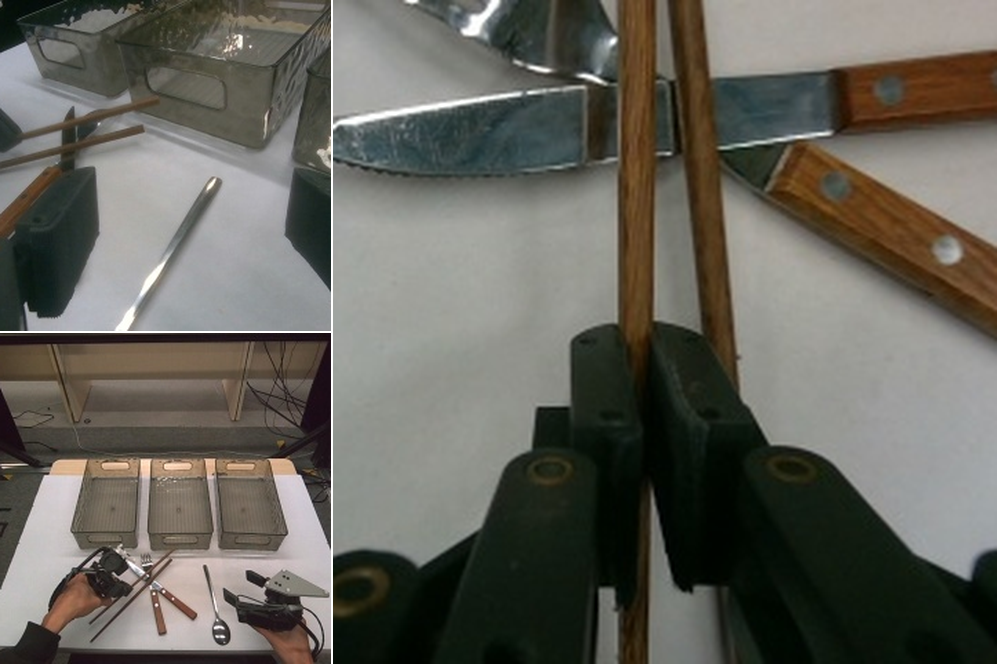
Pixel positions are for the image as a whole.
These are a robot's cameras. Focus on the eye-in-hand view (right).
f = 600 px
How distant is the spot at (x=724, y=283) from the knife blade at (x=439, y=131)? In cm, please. 6.3 centimetres
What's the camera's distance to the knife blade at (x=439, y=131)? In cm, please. 10.9 centimetres
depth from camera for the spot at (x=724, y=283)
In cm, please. 12.3 centimetres
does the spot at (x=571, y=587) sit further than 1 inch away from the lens yes
